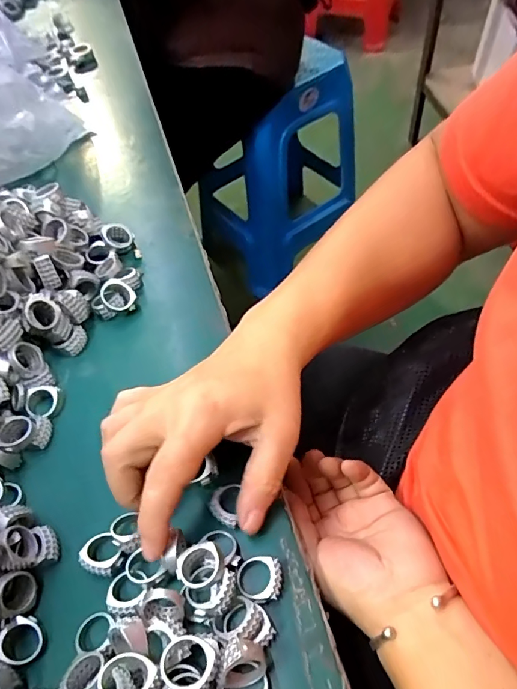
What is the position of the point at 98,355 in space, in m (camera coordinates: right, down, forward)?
(-0.116, 0.014, 0.340)

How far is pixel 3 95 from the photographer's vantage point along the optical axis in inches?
19.00

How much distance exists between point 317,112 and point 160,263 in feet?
2.750

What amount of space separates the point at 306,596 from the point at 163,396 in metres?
0.134

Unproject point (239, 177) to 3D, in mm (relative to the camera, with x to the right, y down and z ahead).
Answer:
(-51, -448, 1454)

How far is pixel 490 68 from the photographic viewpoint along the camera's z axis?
1.355 meters

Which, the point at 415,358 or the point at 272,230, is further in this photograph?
the point at 272,230

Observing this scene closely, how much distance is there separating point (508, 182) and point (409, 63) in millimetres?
1789

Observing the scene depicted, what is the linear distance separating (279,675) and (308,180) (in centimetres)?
142.3

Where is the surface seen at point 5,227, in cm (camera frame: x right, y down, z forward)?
(-17.6, -7.3, 34.8)

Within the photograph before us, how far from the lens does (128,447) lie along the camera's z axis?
230 mm

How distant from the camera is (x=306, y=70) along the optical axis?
1041 mm

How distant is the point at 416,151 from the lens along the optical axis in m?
0.332

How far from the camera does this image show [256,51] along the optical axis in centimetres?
89.5

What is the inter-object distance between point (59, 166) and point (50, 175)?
0.013 m

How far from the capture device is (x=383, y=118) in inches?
72.00

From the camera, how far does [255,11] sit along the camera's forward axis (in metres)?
0.856

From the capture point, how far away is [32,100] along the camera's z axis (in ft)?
1.652

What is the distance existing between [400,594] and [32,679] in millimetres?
195

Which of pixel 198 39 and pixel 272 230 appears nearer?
pixel 198 39

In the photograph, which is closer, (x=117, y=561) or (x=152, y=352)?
(x=117, y=561)

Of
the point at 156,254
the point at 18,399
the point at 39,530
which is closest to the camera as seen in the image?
the point at 39,530

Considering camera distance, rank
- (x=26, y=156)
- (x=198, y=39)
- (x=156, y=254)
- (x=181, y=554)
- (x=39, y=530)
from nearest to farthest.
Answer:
(x=181, y=554), (x=39, y=530), (x=156, y=254), (x=26, y=156), (x=198, y=39)
